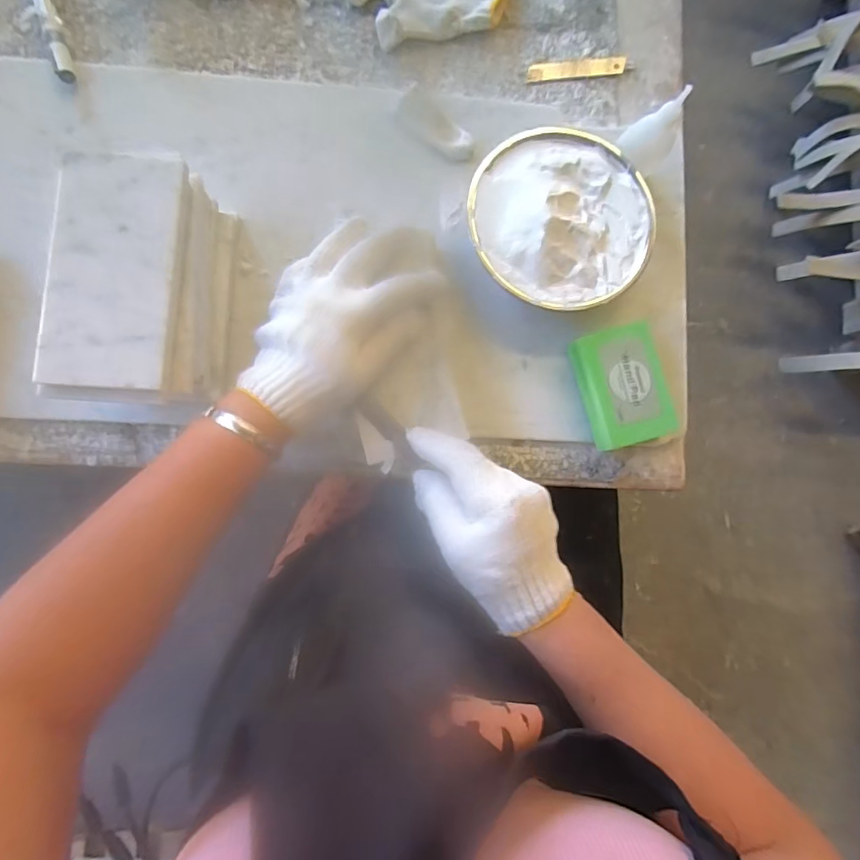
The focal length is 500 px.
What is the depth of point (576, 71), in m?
0.454
